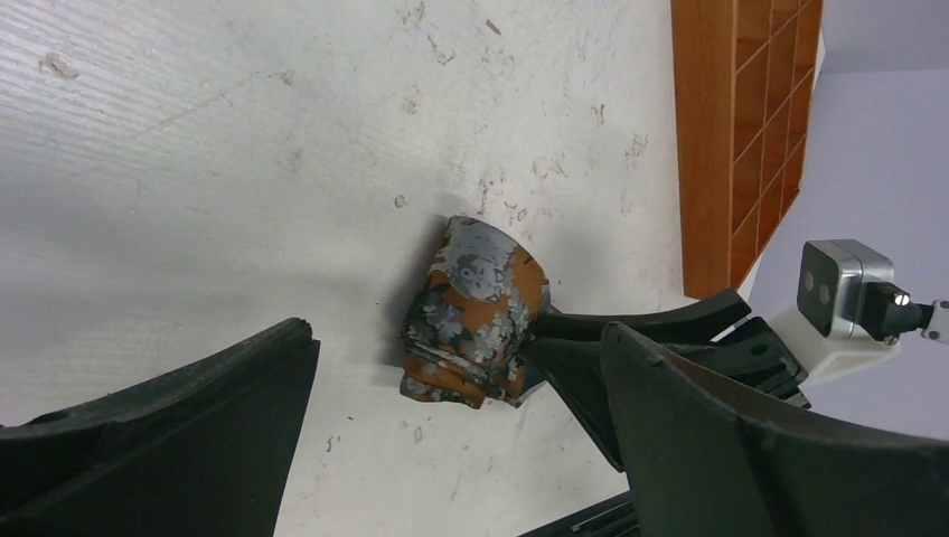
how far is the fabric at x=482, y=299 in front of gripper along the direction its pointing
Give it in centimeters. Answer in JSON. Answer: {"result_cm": 5.9}
